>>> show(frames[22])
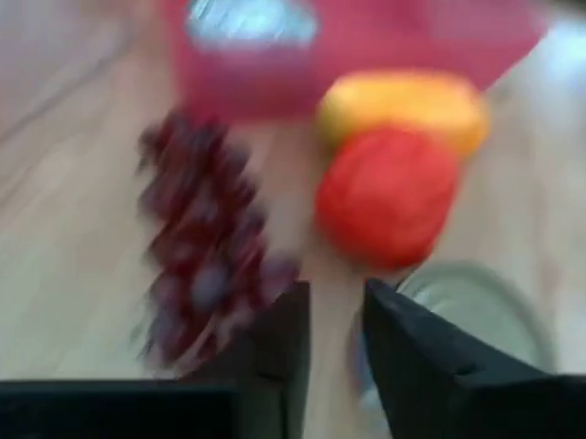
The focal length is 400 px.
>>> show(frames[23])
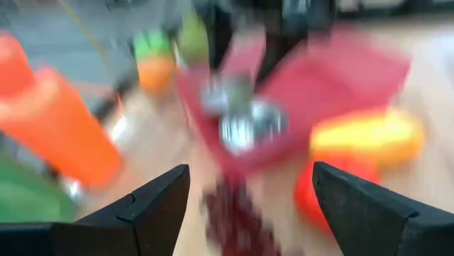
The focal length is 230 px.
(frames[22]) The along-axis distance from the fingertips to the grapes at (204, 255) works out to 5.2 cm.
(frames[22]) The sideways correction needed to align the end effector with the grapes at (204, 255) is 4.9 cm to the left.
